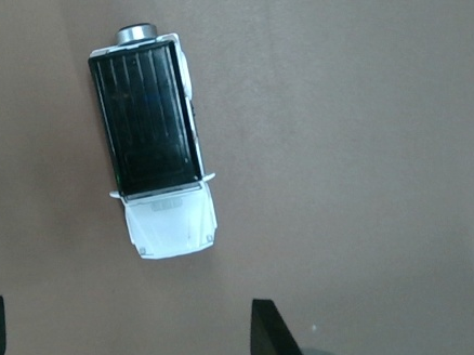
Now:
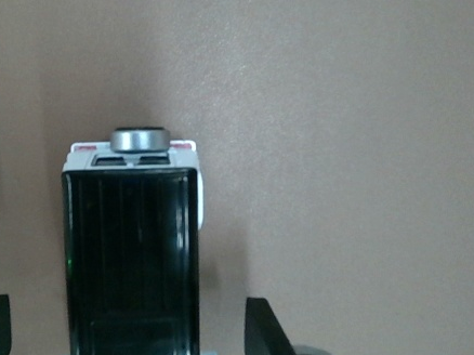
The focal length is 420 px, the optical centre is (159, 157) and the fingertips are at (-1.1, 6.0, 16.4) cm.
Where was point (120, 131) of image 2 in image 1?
[121, 30]
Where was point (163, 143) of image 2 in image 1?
[152, 33]
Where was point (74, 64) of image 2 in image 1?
out of view
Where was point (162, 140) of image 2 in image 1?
[150, 31]
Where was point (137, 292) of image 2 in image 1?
[151, 131]
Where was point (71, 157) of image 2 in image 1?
[92, 55]
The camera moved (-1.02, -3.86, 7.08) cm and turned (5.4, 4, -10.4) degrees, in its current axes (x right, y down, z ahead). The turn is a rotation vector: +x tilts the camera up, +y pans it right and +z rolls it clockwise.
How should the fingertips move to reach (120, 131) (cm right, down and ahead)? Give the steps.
In image 1: (121, 30)
Lens distortion: small
Corrected for the turn = (121, 30) rotated by (-5.4, -4, 10.4) degrees = (112, 64)
Disparity in y = 64 - 131 = -67 px
Pixels from centre = 64 - 157 = -93 px
Depth = (focal length * move down - pixels from centre * move ahead) / disparity = (420 * (-3.86) - (-93) * 7.08) / (-67) = (-1621.2 - (-658.44)) / (-67) = -962.76 / (-67) = 14.4 cm
Right of the camera = (x - centre x) * depth / focal length = (120 - 159) * 14.4 / 420 = -1.3 cm
Down from the camera = (y - centre y) * depth / focal length = (131 - 157) * 14.4 / 420 = -0.9 cm
From the fingertips = (right, down, depth) - fingertips = (-1.3, -0.9, 14.4) - (-1.1, 6.0, 16.4) = (-0.2, -6.9, -2.0) cm
Would closing now pinch that exact spot? no
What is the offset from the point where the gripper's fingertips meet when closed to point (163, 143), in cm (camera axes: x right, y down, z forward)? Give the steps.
In image 1: (152, 33)
Lens distortion: small
Corrected for the turn = (152, 33) rotated by (-5.4, -4, 10.4) degrees = (142, 73)
Disparity in y = 73 - 143 = -70 px
Pixels from centre = 73 - 157 = -84 px
Depth = (focal length * move down - pixels from centre * move ahead) / disparity = (420 * (-3.86) - (-84) * 7.08) / (-70) = (-1621.2 - (-594.72)) / (-70) = -1026.48 / (-70) = 14.7 cm
Right of the camera = (x - centre x) * depth / focal length = (163 - 159) * 14.7 / 420 = 0.1 cm
Down from the camera = (y - centre y) * depth / focal length = (143 - 157) * 14.7 / 420 = -0.5 cm
From the fingertips = (right, down, depth) - fingertips = (0.1, -0.5, 14.7) - (-1.1, 6.0, 16.4) = (1.2, -6.5, -1.7) cm
Would closing now pinch that exact spot? no
